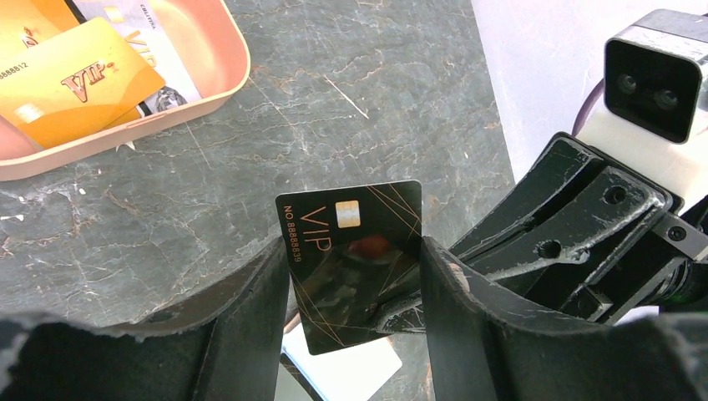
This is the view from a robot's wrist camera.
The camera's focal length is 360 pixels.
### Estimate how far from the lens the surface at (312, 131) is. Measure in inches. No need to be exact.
About 14 inches from the camera.

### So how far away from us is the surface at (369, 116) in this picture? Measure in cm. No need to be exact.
Roughly 41 centimetres from the viewpoint.

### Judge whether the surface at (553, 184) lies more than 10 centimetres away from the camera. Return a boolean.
True

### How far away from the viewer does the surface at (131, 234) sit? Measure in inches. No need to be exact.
That's 9 inches.

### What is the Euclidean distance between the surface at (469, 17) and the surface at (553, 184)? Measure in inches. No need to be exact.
It's about 23 inches.

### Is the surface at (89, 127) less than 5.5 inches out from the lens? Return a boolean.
False

